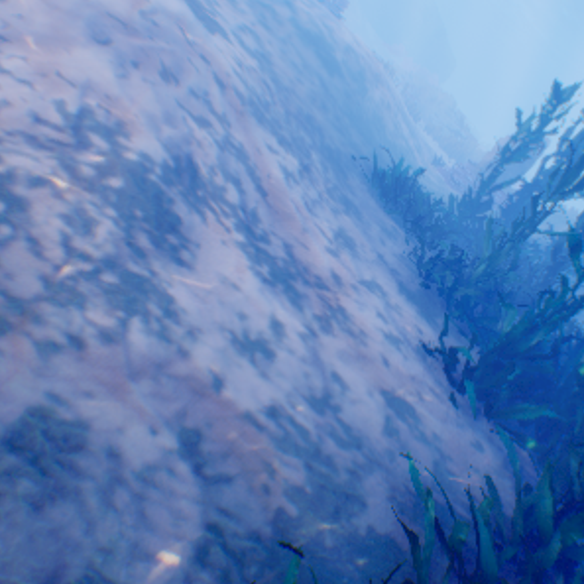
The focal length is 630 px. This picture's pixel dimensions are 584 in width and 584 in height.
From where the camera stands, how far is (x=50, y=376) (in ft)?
12.5

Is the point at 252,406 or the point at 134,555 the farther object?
the point at 252,406

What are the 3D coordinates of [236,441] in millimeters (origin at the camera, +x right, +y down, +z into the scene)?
(-302, 937, 4244)

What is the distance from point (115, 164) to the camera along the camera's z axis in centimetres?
540

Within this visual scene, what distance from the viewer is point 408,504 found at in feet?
15.5

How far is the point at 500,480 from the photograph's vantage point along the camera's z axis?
5847 mm

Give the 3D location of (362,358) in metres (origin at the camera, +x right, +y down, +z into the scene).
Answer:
(0.72, 0.63, 6.09)

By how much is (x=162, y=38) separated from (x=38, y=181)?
10.4ft

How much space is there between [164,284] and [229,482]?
1625 mm

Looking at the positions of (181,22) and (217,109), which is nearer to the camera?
(217,109)

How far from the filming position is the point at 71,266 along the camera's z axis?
14.9ft

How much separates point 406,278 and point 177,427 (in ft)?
17.6

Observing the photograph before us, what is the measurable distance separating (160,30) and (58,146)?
8.96 feet

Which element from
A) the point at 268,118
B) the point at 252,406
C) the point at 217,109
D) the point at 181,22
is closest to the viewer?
the point at 252,406

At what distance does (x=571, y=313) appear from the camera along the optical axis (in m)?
6.49

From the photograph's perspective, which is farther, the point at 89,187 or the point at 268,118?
the point at 268,118

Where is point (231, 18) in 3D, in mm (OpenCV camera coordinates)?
(-921, -4489, 10427)

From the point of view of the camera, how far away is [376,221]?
9.88 m

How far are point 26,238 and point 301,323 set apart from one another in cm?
234

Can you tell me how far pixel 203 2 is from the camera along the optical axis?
381 inches

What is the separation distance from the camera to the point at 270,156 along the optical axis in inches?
309

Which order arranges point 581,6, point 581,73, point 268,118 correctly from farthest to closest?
1. point 581,73
2. point 581,6
3. point 268,118

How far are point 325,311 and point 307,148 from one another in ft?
12.6
